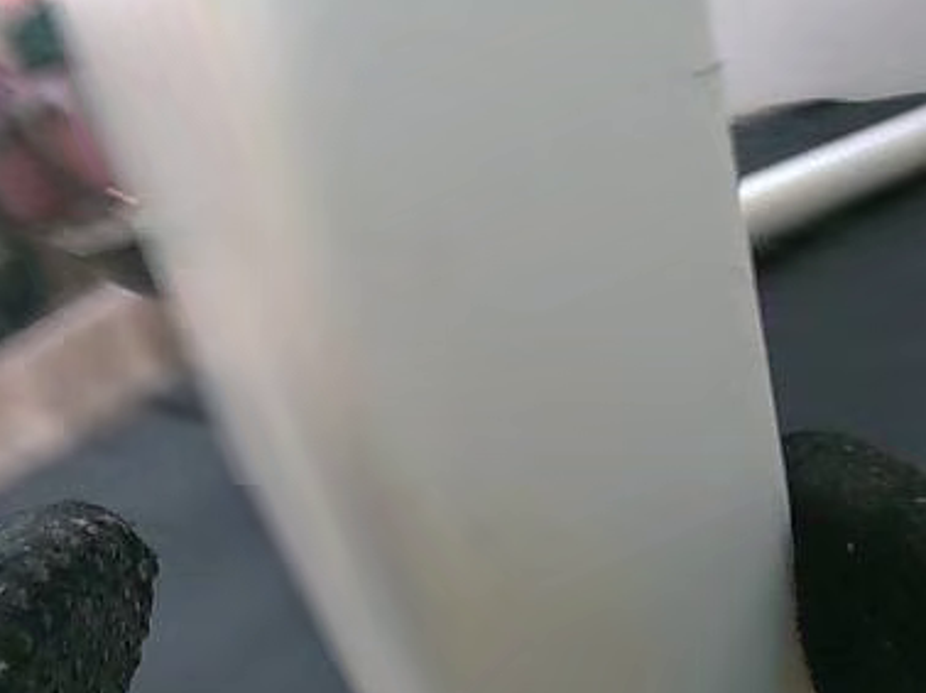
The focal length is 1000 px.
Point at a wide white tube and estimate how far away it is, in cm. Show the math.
Location: (870, 162)
Opposite edges: (857, 133), (881, 190)
Apparent span = √((881 - 857)² + (190 - 133)²) = 62 px
True span ≈ 2.9 cm
Distance = focal length · true span / apparent span = 1000 · 2.9 / 62 = 46.8 cm
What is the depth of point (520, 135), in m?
0.069
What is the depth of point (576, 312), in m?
0.073
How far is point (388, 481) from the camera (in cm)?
7.4
